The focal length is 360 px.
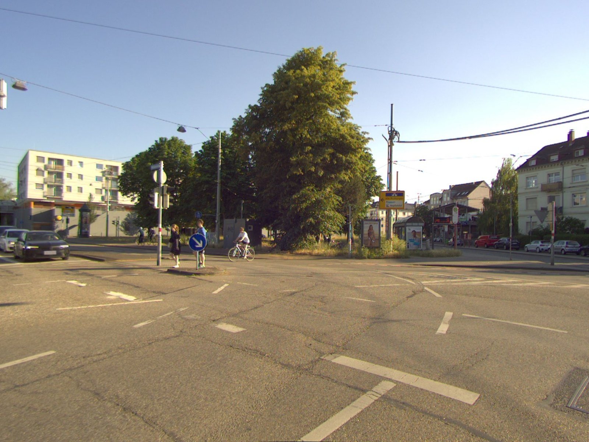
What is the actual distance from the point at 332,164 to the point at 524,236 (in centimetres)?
3771

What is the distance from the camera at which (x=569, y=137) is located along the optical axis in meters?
59.3

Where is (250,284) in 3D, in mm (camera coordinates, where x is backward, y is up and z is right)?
(-9199, -1534, -1113)

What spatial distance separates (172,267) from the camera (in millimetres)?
12410

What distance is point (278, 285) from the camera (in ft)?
29.5

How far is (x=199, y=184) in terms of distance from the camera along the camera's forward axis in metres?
43.6

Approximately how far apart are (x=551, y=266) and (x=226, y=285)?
16199 millimetres

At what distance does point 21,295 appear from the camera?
25.3ft

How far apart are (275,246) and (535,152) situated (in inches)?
2198

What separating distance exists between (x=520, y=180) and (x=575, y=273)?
56555mm

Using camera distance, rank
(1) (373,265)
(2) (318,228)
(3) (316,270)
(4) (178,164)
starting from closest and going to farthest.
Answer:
1. (3) (316,270)
2. (1) (373,265)
3. (2) (318,228)
4. (4) (178,164)

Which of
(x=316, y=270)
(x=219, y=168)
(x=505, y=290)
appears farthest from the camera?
(x=219, y=168)

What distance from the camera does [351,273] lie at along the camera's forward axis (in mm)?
11484

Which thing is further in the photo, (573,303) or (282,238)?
(282,238)

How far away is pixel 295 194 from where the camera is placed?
88.7 ft

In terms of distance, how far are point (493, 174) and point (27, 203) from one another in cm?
9812

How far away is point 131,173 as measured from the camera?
51808 millimetres

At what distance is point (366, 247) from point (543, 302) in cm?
2033

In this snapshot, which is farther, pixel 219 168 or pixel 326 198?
pixel 219 168

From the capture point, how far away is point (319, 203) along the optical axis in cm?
2859

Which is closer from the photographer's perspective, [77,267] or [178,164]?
[77,267]

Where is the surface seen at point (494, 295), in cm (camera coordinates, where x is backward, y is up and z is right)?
(-801, -161, 448)

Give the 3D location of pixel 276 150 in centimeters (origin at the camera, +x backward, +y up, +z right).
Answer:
(-2723, 504, -137)
